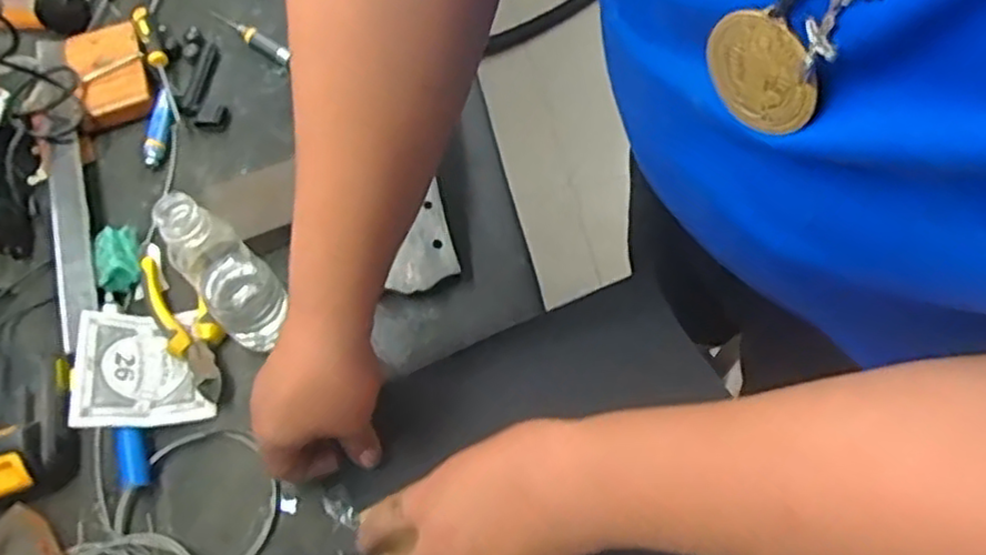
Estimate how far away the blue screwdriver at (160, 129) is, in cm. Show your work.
Edge pixels: (165, 91), (148, 168)
True size across the line of sight: about 7.6 cm
Size in the image = sqrt((165 - 148)^2 + (168 - 91)^2) = 79 px
Focal length: about 720 px
Depth = focal length * true size / size in the image = 720 * 7.6 / 79 = 69.3 cm
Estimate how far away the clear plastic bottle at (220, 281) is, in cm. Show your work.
Edge pixels: (155, 203), (279, 332)
True size across the line of sight: about 13.0 cm
Size in the image = sqrt((279 - 155)^2 + (332 - 203)^2) = 179 px
Depth = focal length * true size / size in the image = 720 * 13.0 / 179 = 52.3 cm
